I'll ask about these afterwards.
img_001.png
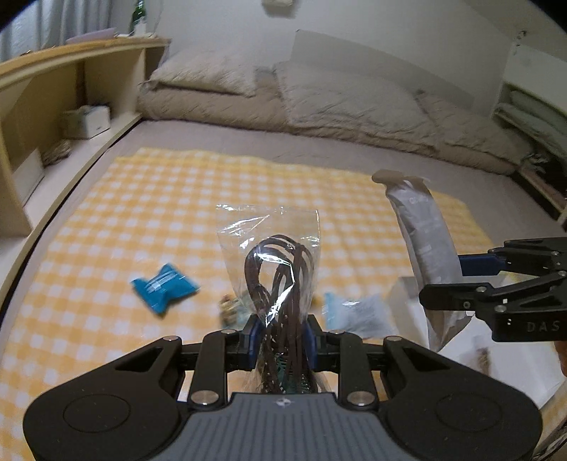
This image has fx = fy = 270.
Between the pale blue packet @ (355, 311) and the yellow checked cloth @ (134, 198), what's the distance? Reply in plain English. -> I'd say 435 millimeters.
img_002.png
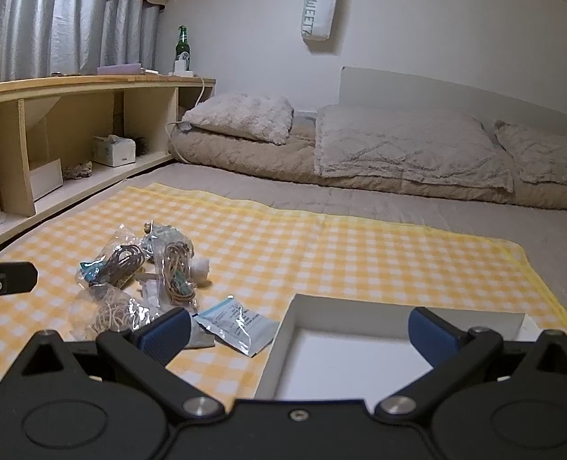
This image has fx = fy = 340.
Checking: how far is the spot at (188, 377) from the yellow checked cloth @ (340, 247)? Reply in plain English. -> I'd say 418 millimeters.
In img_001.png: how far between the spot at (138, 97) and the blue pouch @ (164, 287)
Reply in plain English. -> Close to 802 millimeters.
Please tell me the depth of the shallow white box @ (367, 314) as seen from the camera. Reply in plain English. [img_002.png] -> The depth is 404 millimeters.
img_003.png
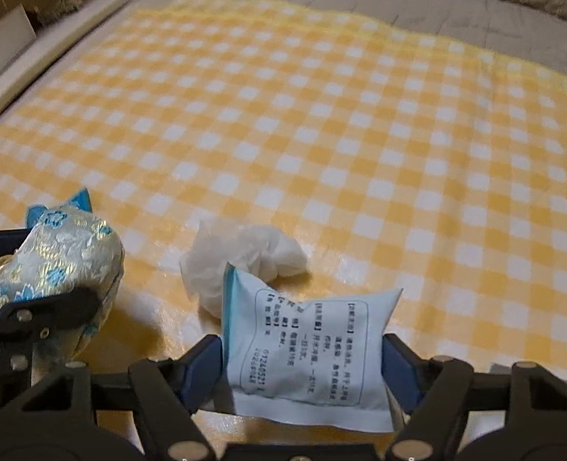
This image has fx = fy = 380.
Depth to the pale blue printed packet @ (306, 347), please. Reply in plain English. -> The depth is 122 millimeters.
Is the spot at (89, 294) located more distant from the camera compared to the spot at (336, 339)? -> yes
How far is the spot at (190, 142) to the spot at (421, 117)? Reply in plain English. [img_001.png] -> It comes to 974 millimeters.
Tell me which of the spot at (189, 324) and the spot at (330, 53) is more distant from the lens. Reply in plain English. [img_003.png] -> Probably the spot at (330, 53).
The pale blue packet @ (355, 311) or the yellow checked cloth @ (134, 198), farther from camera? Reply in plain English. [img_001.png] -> The yellow checked cloth.
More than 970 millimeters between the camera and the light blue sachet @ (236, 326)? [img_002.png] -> no
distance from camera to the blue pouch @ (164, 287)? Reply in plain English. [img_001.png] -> I'd say 302 millimeters.
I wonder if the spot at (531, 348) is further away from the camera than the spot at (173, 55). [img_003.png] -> no
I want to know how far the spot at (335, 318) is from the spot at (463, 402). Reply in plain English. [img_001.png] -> I get 285 millimeters.
